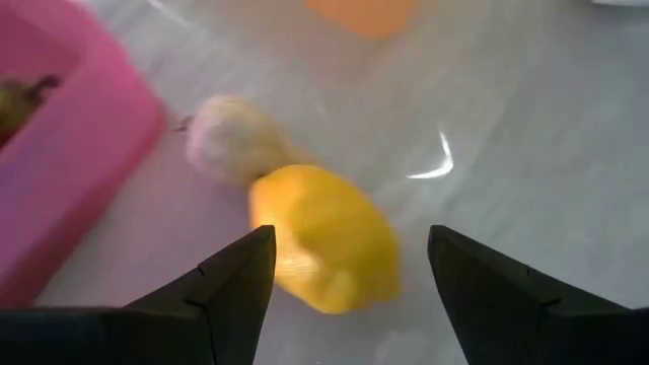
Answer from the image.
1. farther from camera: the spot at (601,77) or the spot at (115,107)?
spot at (601,77)
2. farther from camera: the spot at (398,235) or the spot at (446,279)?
spot at (398,235)
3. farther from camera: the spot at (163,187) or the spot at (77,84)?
spot at (163,187)
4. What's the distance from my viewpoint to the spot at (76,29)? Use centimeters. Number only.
13.1
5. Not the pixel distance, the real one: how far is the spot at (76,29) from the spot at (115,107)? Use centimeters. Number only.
3.3
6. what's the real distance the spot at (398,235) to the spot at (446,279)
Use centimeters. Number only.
6.4
